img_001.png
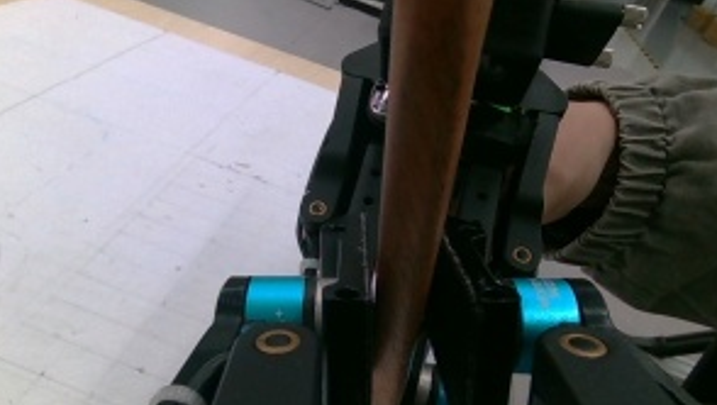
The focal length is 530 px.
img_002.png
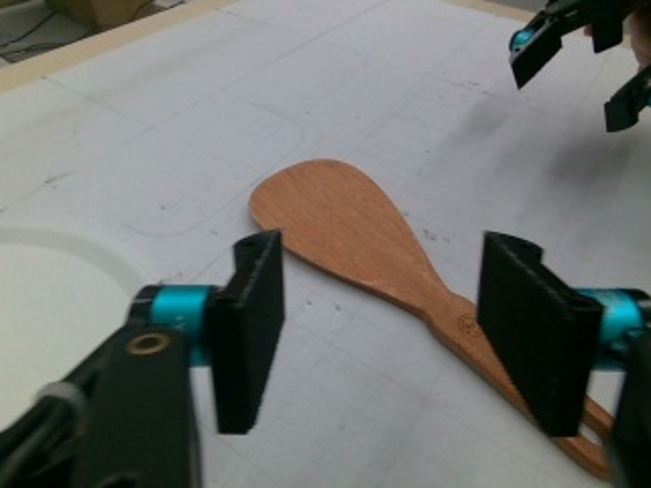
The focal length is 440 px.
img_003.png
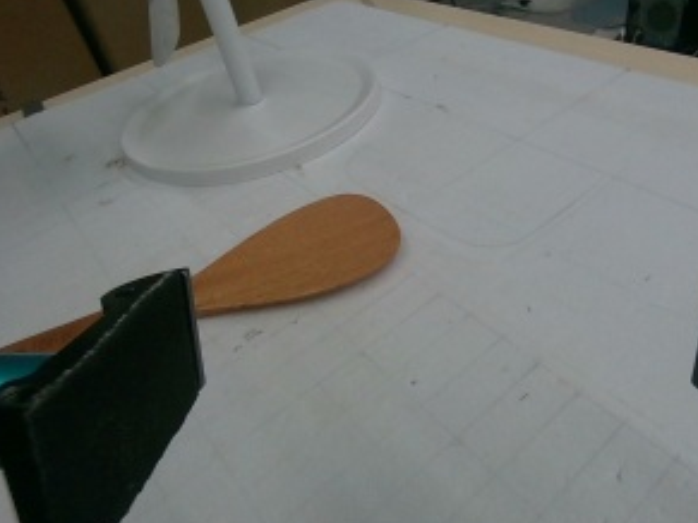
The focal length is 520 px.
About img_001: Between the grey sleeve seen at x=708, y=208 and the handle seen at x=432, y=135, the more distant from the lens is the grey sleeve.
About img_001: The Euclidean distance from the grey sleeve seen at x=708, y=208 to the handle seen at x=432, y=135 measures 8.7 inches.
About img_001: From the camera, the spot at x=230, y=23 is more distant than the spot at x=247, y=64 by 74.4 inches.
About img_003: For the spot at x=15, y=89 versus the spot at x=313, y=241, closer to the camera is the spot at x=313, y=241.
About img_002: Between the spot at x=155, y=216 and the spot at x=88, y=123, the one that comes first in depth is the spot at x=155, y=216.
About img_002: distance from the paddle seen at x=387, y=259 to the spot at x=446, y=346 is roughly 2.1 inches
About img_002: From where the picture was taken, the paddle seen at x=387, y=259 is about 9.0 inches away.
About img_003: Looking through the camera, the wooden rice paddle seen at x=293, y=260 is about 10.9 inches away.
